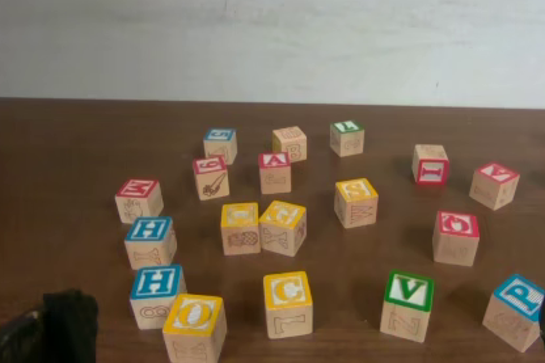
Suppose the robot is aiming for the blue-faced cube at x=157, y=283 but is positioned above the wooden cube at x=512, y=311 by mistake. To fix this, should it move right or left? left
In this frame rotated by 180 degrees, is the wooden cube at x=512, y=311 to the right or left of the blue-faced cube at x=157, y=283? left
